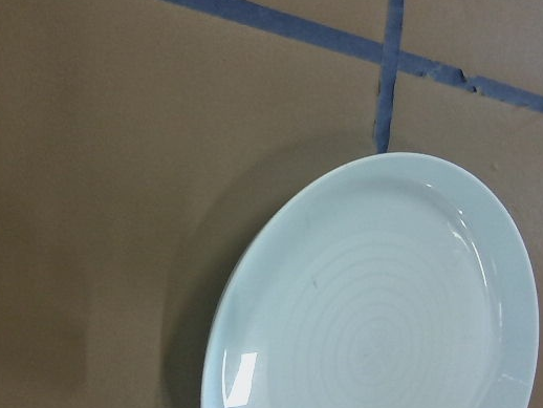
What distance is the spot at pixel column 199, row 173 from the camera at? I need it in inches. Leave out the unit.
7.4
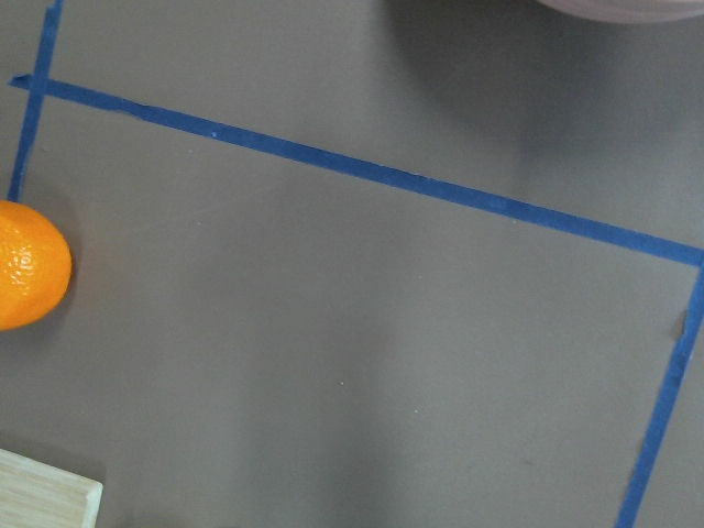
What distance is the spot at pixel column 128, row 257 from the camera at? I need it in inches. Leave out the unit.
12.3
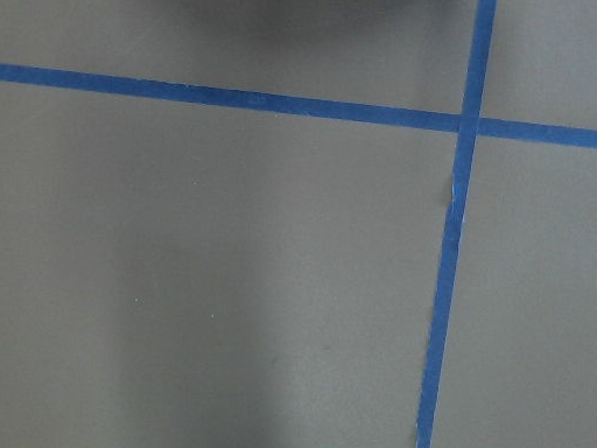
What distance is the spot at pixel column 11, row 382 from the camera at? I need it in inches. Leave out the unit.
13.0
